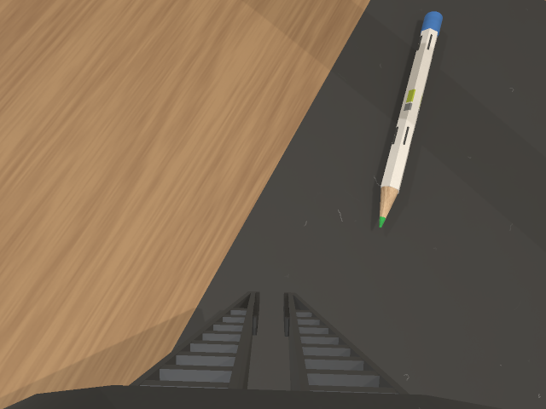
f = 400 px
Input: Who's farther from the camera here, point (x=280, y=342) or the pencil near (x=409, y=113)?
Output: the pencil near (x=409, y=113)
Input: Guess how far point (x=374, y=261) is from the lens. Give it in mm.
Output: 199 mm
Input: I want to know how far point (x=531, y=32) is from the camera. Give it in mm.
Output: 261 mm
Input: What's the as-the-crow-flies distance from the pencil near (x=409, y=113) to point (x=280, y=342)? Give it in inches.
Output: 5.3 in
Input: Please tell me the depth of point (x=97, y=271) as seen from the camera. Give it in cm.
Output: 17.0 cm
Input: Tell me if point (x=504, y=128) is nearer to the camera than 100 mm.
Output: no
